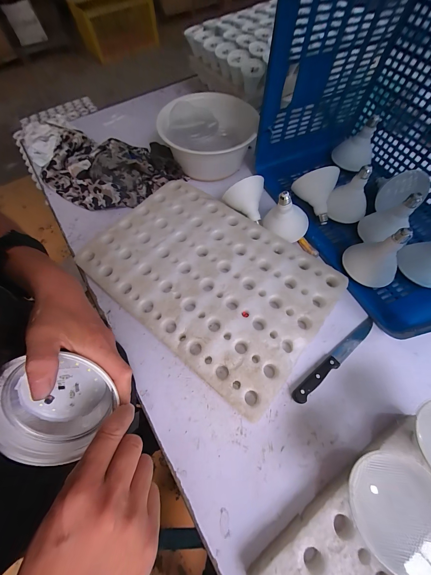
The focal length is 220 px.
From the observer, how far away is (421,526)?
310 mm

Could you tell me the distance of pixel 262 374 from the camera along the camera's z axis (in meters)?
0.417

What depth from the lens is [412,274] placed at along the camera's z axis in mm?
485

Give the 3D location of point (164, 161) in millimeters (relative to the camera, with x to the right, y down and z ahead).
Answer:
(-149, -373, 661)

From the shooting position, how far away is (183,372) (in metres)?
0.458

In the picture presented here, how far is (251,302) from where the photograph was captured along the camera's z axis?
0.482 meters

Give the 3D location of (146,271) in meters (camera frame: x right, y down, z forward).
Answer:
(-0.163, -0.038, 0.528)

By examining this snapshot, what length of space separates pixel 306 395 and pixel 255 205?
0.472m

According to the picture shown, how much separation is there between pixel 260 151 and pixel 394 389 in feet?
2.137

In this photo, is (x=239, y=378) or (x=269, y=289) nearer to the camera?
(x=239, y=378)

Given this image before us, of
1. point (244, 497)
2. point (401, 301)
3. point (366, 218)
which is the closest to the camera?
point (244, 497)

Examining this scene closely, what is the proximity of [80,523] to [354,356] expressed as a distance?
492 millimetres

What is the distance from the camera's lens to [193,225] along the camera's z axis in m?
0.583

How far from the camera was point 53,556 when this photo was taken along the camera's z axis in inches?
4.88

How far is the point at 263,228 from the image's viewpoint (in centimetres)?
57.0

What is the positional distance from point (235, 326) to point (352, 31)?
0.639 meters

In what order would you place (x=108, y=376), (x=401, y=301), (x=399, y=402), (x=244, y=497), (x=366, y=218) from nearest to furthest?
(x=108, y=376) → (x=244, y=497) → (x=399, y=402) → (x=401, y=301) → (x=366, y=218)

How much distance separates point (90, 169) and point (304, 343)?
2.389 feet

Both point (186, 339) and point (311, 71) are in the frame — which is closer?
point (186, 339)

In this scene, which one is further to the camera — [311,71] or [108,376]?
[311,71]

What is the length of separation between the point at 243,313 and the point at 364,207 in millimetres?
401

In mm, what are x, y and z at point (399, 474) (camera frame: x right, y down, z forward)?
(251, 255, 306)

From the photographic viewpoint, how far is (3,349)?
34.9cm
